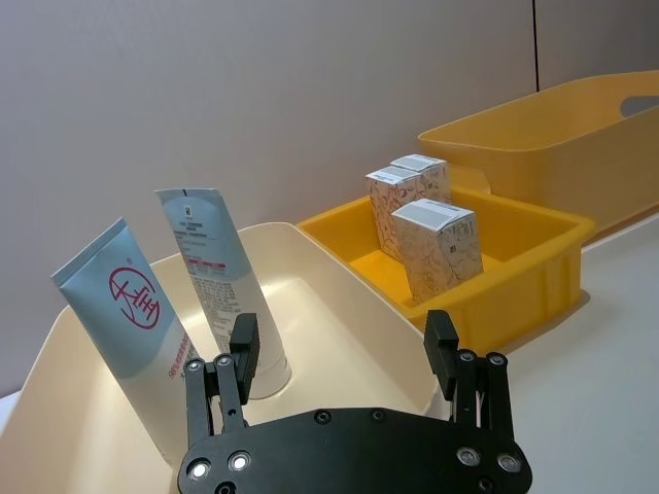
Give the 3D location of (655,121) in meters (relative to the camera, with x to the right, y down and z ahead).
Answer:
(0.301, -0.117, 0.370)

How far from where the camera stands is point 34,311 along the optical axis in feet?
1.370

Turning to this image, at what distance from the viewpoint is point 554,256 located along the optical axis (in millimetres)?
284

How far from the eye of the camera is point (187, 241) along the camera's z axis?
0.290 metres

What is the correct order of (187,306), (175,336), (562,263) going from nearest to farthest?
(175,336) → (562,263) → (187,306)

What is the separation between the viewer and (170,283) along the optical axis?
45.4 centimetres

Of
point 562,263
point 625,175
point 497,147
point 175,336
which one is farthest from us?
point 497,147

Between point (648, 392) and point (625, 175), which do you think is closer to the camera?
point (648, 392)

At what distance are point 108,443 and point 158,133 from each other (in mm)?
287

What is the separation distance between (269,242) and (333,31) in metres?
0.245

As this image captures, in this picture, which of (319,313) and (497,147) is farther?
(497,147)

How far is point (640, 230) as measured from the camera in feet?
1.324

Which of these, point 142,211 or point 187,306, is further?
point 187,306

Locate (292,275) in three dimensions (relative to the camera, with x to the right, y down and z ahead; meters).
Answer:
(-0.042, 0.031, 0.478)

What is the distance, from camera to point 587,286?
0.350 meters

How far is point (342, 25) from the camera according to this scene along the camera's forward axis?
1.453 ft

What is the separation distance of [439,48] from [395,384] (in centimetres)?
41.0

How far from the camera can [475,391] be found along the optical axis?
146 millimetres

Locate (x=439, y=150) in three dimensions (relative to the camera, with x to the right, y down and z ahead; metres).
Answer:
(0.125, -0.111, 0.456)

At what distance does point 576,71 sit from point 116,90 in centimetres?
59.7

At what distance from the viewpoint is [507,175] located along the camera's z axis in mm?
375

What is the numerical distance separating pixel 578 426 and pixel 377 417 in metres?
0.188

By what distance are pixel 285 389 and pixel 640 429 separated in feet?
0.773
